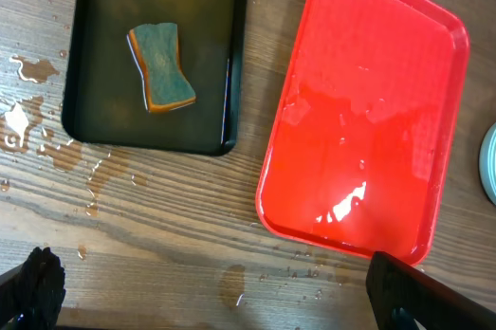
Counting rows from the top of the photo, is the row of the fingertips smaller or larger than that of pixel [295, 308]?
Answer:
Smaller.
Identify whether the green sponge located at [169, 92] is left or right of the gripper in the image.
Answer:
Left.
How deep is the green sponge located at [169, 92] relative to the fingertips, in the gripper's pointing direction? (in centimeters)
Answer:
26.9 cm.
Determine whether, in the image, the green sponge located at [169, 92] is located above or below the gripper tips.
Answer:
Above.
